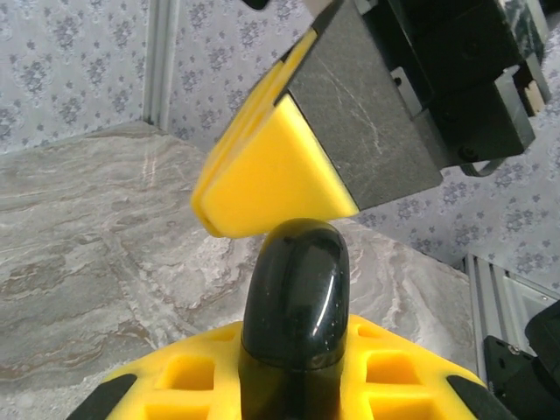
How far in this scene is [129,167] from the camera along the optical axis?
0.573 metres

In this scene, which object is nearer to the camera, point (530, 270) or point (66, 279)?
point (66, 279)

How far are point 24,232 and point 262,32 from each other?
0.502 metres

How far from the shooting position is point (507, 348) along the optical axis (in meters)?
0.449

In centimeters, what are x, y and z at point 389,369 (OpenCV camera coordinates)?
(2.1, 3.2, 6.9)

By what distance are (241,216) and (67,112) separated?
2.147 feet

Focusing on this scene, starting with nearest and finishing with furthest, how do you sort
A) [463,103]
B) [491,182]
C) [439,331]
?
[463,103], [439,331], [491,182]

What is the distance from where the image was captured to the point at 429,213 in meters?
0.649

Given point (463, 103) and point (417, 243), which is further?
point (417, 243)

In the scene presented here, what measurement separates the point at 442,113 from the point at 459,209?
0.584m

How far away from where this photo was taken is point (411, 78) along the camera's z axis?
0.107 metres

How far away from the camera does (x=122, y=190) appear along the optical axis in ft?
1.691

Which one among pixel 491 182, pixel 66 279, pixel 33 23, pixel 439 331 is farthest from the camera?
pixel 491 182

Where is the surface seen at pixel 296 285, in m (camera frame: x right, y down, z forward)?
(0.002, 0.014, 0.063)

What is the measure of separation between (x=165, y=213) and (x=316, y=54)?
456 mm

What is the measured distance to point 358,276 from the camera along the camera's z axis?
1.652 feet

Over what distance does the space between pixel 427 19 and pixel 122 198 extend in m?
0.489

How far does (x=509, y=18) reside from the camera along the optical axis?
0.086m

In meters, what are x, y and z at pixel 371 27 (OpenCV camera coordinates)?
(0.027, -0.057, 0.106)

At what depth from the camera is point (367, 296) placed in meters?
0.472

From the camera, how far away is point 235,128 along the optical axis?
0.118 m

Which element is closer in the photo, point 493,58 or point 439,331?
point 493,58

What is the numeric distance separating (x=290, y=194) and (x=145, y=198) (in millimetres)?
477
